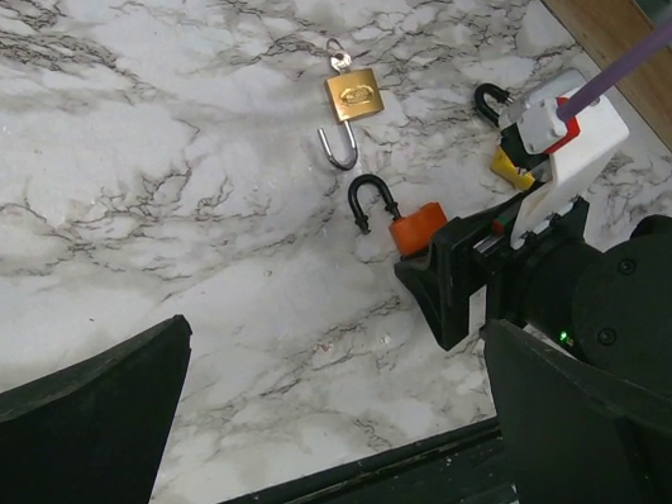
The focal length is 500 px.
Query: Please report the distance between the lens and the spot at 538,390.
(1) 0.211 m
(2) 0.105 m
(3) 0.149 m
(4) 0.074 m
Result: 2
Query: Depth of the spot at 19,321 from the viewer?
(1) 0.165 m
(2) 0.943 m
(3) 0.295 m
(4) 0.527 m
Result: 3
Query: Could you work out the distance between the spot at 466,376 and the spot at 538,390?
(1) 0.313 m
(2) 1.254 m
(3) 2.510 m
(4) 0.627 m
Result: 1
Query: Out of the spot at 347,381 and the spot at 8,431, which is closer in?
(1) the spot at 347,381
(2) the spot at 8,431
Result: 2
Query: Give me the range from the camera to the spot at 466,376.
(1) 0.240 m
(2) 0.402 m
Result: 2
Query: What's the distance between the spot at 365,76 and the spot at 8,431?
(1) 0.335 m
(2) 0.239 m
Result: 1
